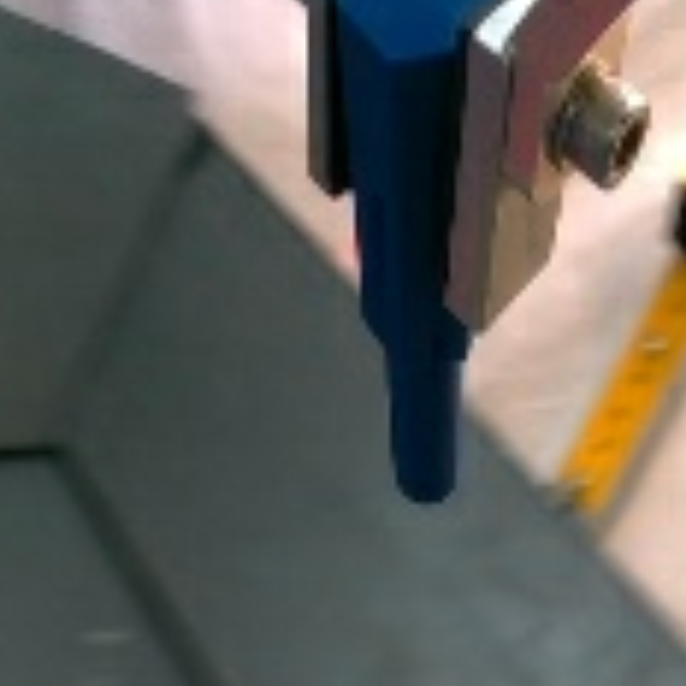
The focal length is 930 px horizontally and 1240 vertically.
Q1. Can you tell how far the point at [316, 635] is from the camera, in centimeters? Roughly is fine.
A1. Approximately 52 centimeters.

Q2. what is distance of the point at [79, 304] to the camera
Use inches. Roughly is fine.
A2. Approximately 24 inches.

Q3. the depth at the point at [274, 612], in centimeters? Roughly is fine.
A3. Approximately 53 centimeters.

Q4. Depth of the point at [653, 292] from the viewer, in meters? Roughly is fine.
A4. Approximately 0.61 meters.

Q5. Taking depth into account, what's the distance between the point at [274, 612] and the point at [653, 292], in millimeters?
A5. Approximately 293 millimeters.

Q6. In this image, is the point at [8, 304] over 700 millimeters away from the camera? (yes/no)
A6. No.

